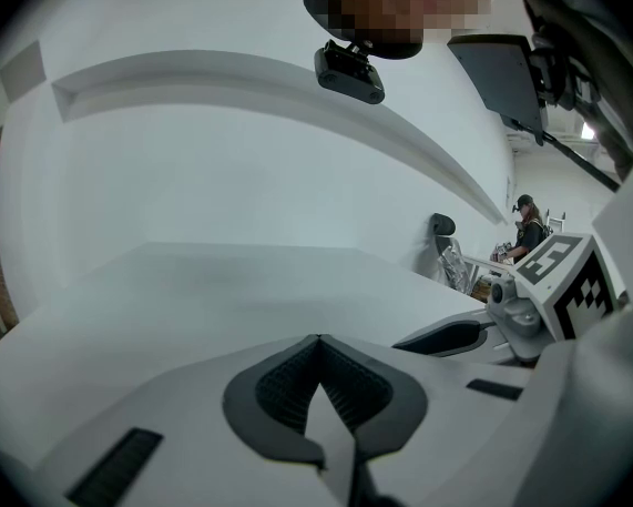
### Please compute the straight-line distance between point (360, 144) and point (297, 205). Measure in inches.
19.5in

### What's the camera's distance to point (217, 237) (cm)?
66.3cm

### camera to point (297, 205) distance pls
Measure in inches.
30.1in

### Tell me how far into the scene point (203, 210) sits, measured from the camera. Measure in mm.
610mm

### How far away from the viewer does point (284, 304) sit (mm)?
304mm

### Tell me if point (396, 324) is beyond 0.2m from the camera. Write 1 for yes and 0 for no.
1

